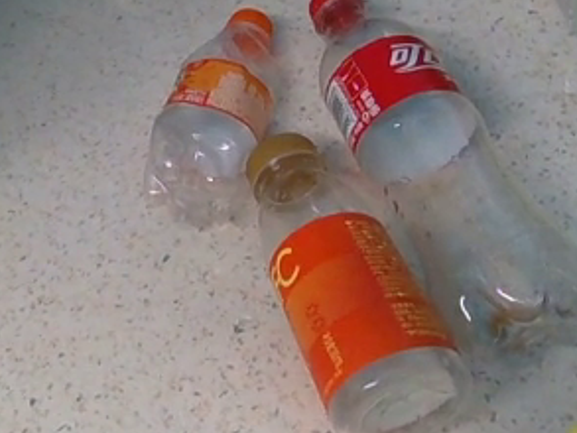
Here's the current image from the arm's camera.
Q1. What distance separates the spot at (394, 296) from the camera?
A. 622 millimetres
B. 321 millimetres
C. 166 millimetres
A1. B.

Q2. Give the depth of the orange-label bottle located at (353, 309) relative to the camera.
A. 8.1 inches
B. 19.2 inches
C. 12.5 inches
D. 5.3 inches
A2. C.

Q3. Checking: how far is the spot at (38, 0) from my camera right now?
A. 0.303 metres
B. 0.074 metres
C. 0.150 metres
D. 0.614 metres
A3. D.

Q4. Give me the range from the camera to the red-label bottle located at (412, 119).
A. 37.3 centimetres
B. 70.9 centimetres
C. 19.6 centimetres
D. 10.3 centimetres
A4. A.

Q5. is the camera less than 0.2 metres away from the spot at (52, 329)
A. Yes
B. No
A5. B.

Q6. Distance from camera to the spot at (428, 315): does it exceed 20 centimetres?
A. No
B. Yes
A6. B.

